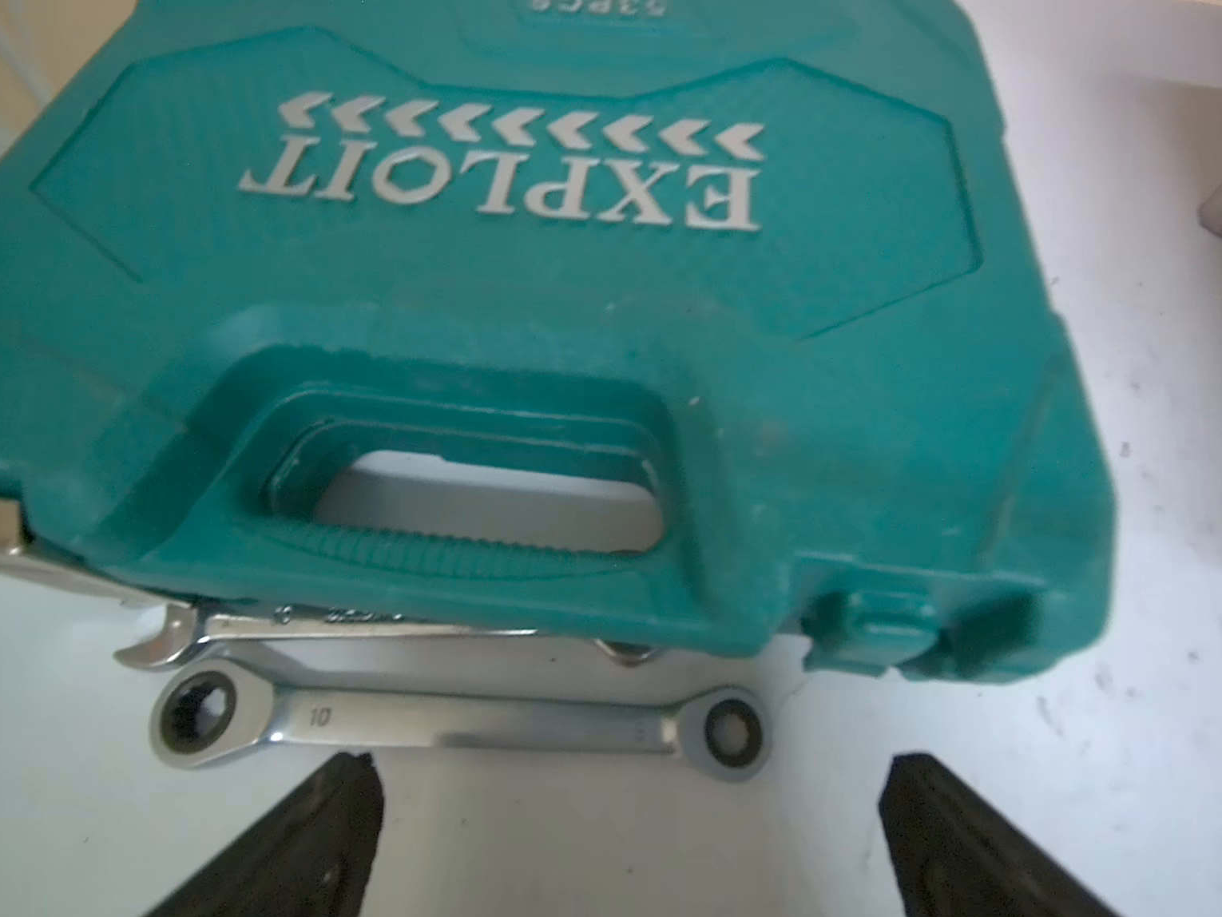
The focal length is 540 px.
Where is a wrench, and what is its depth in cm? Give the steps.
Pixel: (222, 710)
Edge pixels: (152, 711), (767, 726)
Apparent size = sqrt((767 - 152)^2 + (726 - 711)^2) = 615 px
Physical size ≈ 14.0 cm
Distance = focal length * physical size / apparent size = 540 * 14.0 / 615 = 12.3 cm
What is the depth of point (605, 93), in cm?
13.3
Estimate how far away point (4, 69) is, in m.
0.18
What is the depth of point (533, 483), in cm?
15.0
